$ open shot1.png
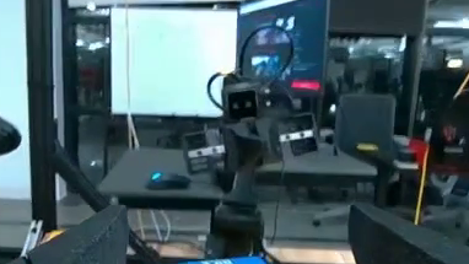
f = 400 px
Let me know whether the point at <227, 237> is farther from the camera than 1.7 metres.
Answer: No
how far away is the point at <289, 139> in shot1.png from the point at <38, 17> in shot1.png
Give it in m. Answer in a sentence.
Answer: A straight line from the point at <38, 17> in shot1.png to the point at <289, 139> in shot1.png would be 0.489 metres long.
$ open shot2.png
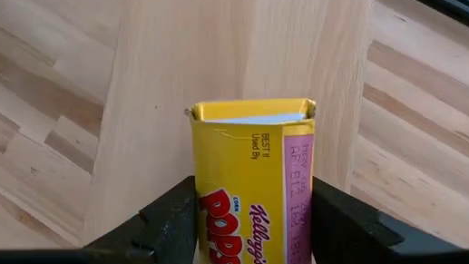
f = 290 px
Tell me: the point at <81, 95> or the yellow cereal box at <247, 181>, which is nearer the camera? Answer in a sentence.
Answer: Between the point at <81, 95> and the yellow cereal box at <247, 181>, the one that comes first in depth is the yellow cereal box at <247, 181>.
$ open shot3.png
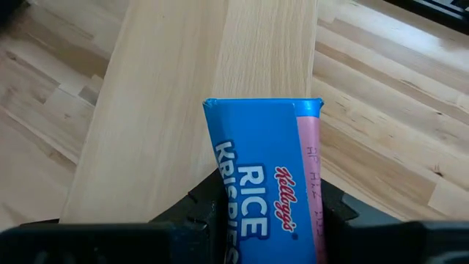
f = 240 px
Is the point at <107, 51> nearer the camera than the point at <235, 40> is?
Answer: No
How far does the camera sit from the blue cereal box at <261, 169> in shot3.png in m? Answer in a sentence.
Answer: The blue cereal box at <261, 169> in shot3.png is at a depth of 0.070 metres.
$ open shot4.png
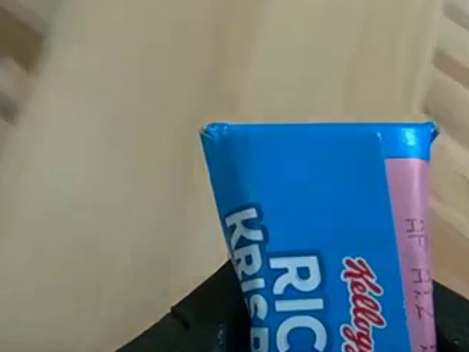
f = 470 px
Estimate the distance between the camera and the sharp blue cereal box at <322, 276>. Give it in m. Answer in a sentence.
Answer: The z-distance from the camera to the sharp blue cereal box at <322, 276> is 0.069 metres.
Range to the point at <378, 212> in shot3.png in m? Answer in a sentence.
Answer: The distance from the camera to the point at <378, 212> in shot3.png is 0.063 metres.
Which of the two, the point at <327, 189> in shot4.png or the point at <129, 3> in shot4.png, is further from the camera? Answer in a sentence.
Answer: Between the point at <129, 3> in shot4.png and the point at <327, 189> in shot4.png, the one that lies farther from the camera is the point at <129, 3> in shot4.png.
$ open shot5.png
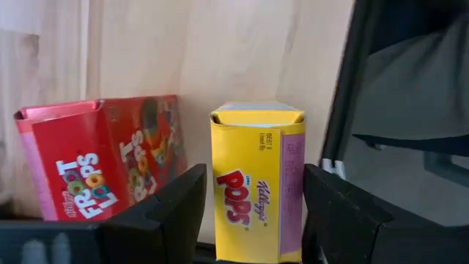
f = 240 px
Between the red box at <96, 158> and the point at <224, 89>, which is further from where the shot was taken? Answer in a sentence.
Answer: Of the point at <224, 89> and the red box at <96, 158>, the one sitting further away is the point at <224, 89>.
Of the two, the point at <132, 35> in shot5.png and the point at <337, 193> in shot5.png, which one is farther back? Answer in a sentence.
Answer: When the point at <132, 35> in shot5.png and the point at <337, 193> in shot5.png are compared by camera distance, the farther is the point at <132, 35> in shot5.png.
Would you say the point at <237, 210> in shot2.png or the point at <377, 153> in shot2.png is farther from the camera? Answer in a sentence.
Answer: Of the point at <237, 210> in shot2.png and the point at <377, 153> in shot2.png, the one with the larger depth is the point at <377, 153> in shot2.png.
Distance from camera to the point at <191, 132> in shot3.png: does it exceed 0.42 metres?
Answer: No
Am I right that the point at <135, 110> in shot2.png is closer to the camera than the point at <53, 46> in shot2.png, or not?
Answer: Yes
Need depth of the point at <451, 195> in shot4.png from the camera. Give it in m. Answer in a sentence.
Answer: The point at <451, 195> in shot4.png lies at roughly 0.358 metres from the camera.
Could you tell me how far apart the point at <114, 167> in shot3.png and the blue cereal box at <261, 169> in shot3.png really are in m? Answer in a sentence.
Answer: The real-world distance between the point at <114, 167> in shot3.png and the blue cereal box at <261, 169> in shot3.png is approximately 0.181 metres.
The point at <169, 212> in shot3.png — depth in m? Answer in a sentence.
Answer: The picture puts the point at <169, 212> in shot3.png at a depth of 0.062 metres.
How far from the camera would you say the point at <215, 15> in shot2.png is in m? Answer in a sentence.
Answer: The distance between the camera and the point at <215, 15> in shot2.png comes out to 0.233 metres.
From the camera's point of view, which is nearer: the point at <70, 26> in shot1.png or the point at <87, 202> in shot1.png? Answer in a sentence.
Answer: Between the point at <70, 26> in shot1.png and the point at <87, 202> in shot1.png, the one that comes first in depth is the point at <87, 202> in shot1.png.
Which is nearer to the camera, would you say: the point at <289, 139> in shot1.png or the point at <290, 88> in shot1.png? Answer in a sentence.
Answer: Comparing the point at <289, 139> in shot1.png with the point at <290, 88> in shot1.png, the nearer to the camera is the point at <289, 139> in shot1.png.
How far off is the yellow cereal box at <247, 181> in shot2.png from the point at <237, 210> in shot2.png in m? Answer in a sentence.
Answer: The real-world distance between the point at <237, 210> in shot2.png and the yellow cereal box at <247, 181> in shot2.png is approximately 0.009 metres.
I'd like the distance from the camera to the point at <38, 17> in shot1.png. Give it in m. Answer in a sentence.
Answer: Looking through the camera, the point at <38, 17> in shot1.png is about 0.688 metres away.
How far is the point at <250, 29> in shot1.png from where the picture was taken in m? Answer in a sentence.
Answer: The distance between the lens and the point at <250, 29> in shot1.png is 1.572 metres.
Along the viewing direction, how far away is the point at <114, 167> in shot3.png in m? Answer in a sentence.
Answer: The estimated depth of the point at <114, 167> in shot3.png from the camera is 0.207 metres.
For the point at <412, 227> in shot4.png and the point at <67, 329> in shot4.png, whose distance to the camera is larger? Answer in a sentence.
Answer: Between the point at <412, 227> in shot4.png and the point at <67, 329> in shot4.png, the greater distance from the camera belongs to the point at <67, 329> in shot4.png.
